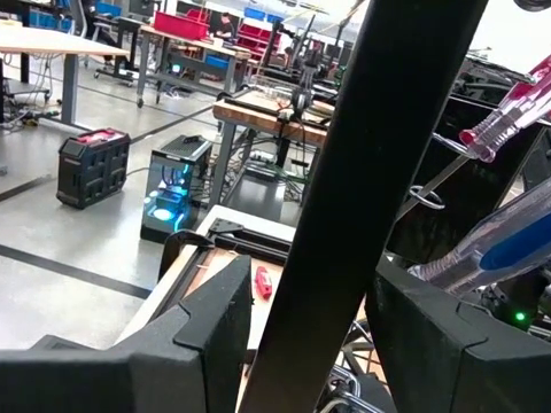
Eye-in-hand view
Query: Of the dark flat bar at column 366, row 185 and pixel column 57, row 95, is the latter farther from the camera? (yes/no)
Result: Yes.
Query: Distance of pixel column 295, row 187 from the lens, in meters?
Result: 2.902 m.
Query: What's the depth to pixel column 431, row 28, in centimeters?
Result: 7.2 cm.
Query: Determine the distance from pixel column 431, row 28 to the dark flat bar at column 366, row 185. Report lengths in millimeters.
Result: 33 mm.
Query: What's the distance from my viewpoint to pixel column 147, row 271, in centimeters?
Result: 177.8 cm.
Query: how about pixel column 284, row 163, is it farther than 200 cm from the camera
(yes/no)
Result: Yes.
